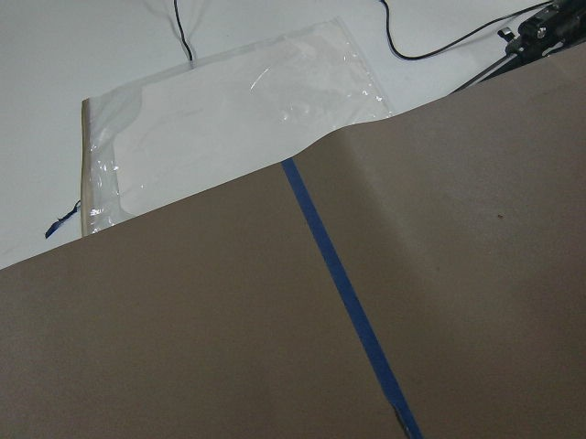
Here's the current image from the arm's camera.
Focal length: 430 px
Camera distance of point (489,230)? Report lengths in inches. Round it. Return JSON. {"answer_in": 12}
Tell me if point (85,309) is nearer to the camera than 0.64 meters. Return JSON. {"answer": true}
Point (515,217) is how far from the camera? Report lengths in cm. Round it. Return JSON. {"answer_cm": 30}
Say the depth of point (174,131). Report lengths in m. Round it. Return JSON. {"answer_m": 0.53}
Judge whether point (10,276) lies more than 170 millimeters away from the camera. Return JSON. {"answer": true}
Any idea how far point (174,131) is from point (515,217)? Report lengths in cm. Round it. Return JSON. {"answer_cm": 40}
